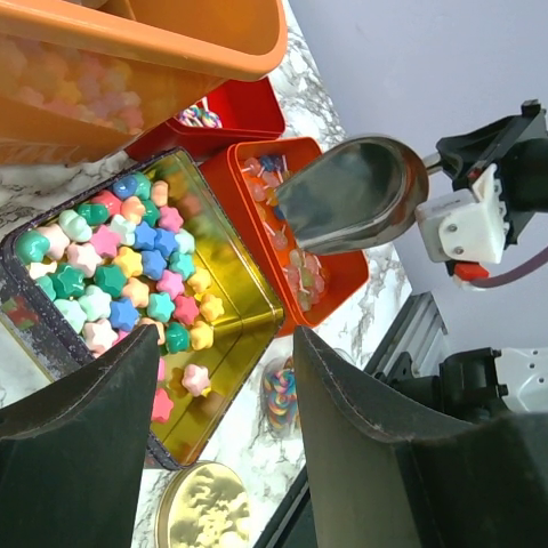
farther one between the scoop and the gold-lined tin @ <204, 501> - The scoop
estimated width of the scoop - 6 inches
